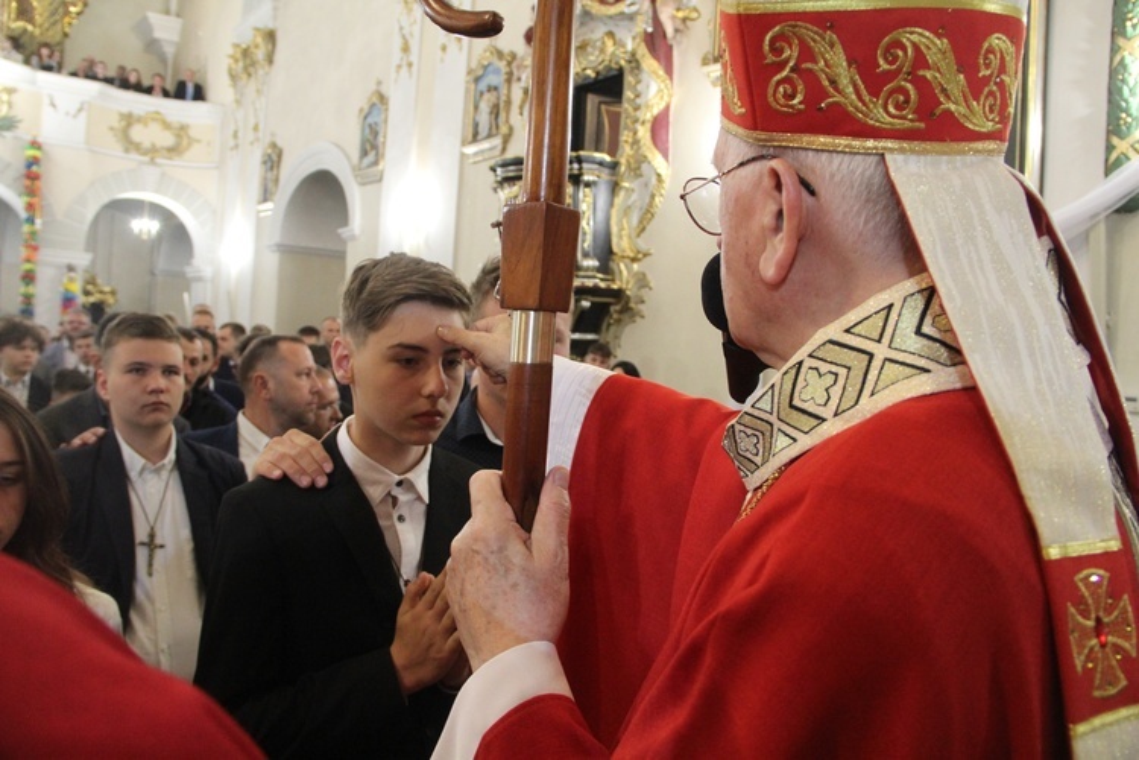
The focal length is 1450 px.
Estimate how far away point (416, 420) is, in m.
2.186
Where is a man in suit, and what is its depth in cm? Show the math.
Position in the image: (354, 546)
Opposite edges: (304, 751), (418, 259)
Span in the image = sqrt((418 - 304)^2 + (751 - 259)^2) = 505 px
Physical span ≈ 69.7 cm
Depth = focal length * physical span / span in the image = 1450 * 69.7 / 505 = 200.1 cm
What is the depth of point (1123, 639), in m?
1.333
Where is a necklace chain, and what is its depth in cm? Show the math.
Position in the image: (149, 522)
Opposite edges: (148, 576), (170, 464)
Span in the image = sqrt((170 - 148)^2 + (576 - 464)^2) = 114 px
Physical span ≈ 22.4 cm
Depth = focal length * physical span / span in the image = 1450 * 22.4 / 114 = 284.9 cm
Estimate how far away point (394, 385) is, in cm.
218.1
